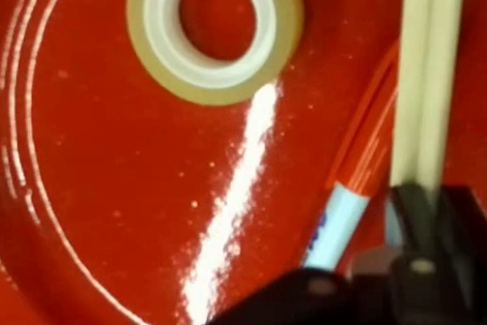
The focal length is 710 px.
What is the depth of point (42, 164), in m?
0.223
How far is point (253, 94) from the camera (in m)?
0.191
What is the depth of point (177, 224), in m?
0.221
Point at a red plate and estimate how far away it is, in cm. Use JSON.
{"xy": [80, 205], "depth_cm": 22.5}
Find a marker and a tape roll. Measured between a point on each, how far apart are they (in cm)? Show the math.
Marker: at (364, 155), depth: about 19.3 cm
Tape roll: at (214, 82), depth: about 19.1 cm
Offset across the image: about 4.5 cm
Depth offset = 19.3 - 19.1 = 0.2 cm
Straight-line distance = sqrt(offset across the image^2 + depth offset^2) = sqrt(4.5^2 + 0.2^2) = 4.5 cm
